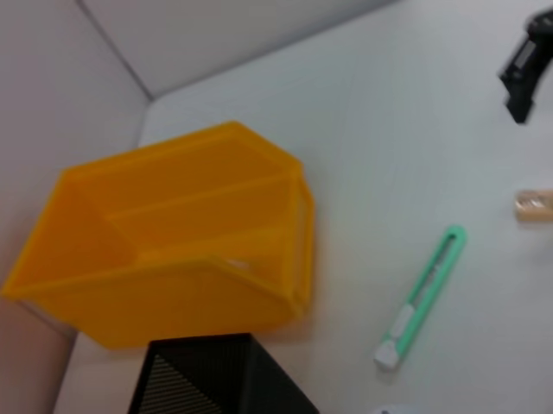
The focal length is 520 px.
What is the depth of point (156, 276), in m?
0.361
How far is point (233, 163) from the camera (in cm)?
44.3
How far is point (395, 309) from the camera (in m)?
0.393
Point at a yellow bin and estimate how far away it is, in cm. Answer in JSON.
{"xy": [173, 251], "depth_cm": 53.3}
